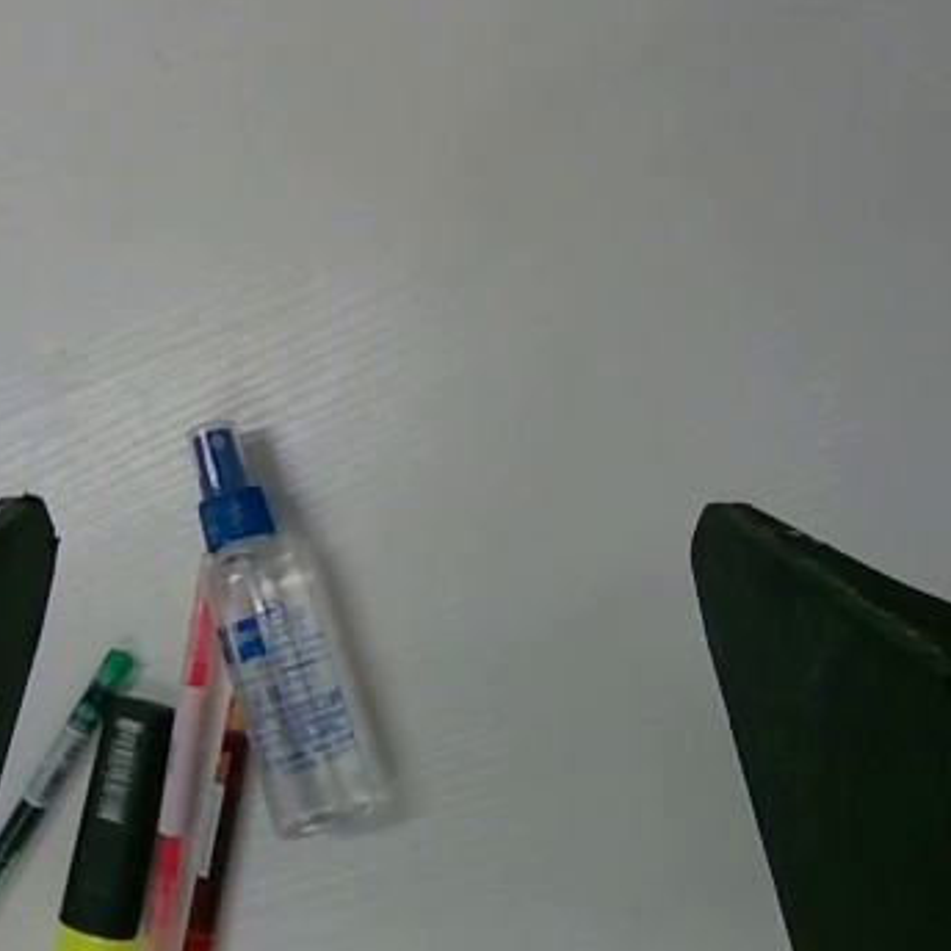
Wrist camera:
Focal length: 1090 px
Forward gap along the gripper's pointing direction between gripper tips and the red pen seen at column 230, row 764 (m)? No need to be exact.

About 0.05m

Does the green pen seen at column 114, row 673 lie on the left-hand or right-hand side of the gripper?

Left

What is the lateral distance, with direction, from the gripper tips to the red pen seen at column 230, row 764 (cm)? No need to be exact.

Left 4cm

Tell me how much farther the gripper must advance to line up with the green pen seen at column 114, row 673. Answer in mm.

About 81mm

